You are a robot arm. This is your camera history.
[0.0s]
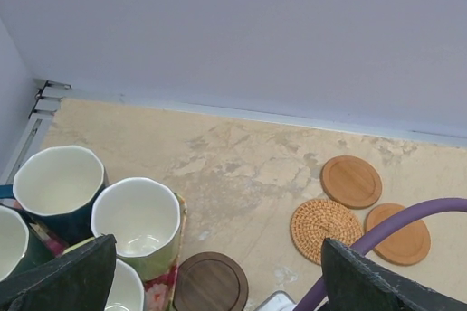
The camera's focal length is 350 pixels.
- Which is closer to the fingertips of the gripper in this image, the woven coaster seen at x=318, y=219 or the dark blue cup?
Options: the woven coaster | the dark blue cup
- the dark blue cup
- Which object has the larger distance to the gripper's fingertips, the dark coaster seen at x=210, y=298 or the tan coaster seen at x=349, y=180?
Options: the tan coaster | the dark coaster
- the tan coaster
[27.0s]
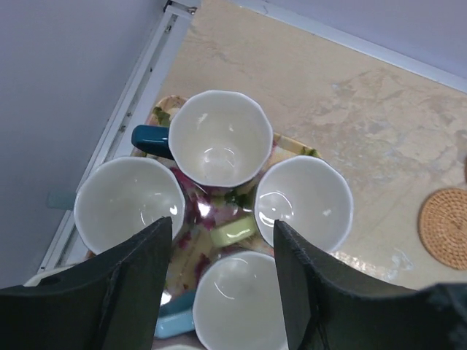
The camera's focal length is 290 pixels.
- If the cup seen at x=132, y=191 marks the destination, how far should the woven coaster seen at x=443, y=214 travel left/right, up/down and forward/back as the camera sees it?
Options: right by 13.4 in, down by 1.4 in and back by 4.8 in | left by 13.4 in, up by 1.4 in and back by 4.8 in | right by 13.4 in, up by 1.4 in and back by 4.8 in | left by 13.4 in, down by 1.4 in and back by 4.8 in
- left by 13.4 in, up by 1.4 in and back by 4.8 in
